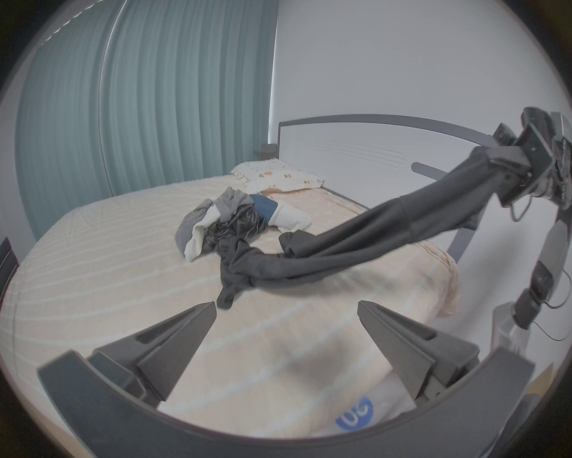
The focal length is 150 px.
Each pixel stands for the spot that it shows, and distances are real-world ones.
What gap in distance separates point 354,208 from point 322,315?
0.587m

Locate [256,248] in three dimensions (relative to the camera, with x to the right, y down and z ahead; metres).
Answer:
(-0.069, 0.047, 0.366)

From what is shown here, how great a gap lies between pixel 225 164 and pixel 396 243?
1.700 metres

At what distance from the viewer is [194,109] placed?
1075mm

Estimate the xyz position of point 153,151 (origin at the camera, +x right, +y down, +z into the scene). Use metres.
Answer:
(-1.234, -0.723, 1.072)

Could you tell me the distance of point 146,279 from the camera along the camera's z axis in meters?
0.296

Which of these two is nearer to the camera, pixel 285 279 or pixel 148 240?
pixel 285 279

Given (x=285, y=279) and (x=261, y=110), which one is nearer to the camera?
(x=285, y=279)

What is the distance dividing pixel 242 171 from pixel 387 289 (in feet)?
3.659

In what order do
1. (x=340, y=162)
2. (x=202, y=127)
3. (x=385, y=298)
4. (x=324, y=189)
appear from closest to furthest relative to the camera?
(x=385, y=298) → (x=340, y=162) → (x=324, y=189) → (x=202, y=127)

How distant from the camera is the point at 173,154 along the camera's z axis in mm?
1189

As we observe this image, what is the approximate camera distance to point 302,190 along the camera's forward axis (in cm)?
91.6

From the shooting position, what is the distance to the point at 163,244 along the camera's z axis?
0.417 m

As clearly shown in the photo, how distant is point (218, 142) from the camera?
1.353m

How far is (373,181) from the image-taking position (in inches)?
24.91

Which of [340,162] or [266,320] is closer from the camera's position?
[266,320]

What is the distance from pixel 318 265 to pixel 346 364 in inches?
6.87

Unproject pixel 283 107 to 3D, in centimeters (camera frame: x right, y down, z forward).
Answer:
(-2.0, -108.3, 116.6)

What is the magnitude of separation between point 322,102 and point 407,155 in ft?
2.089

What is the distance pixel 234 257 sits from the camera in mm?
345

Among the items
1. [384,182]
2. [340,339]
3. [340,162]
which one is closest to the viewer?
[340,339]

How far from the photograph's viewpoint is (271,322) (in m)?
0.258

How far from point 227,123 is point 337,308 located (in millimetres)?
1726
